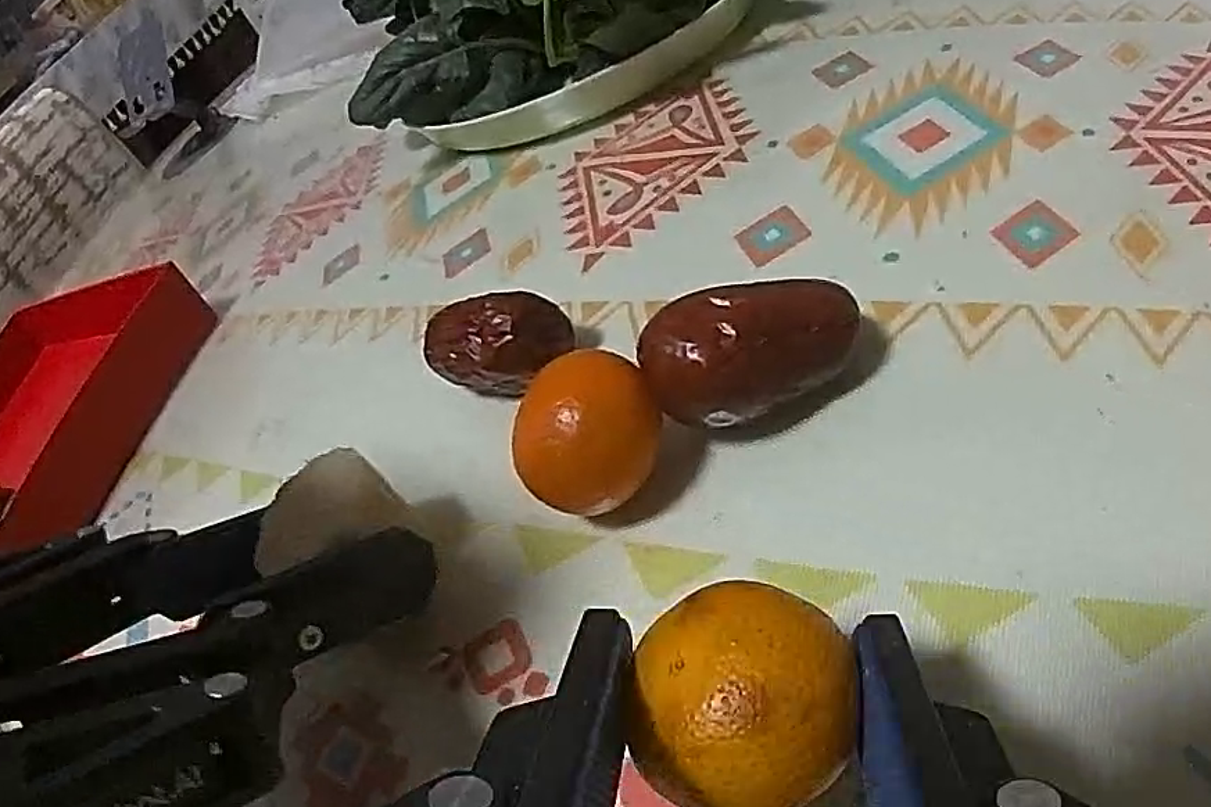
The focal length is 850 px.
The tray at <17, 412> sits 0.372 meters from the camera.
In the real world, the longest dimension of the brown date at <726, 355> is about 0.046 meters.
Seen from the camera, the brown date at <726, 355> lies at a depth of 0.169 meters.
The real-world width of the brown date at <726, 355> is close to 0.027 meters.
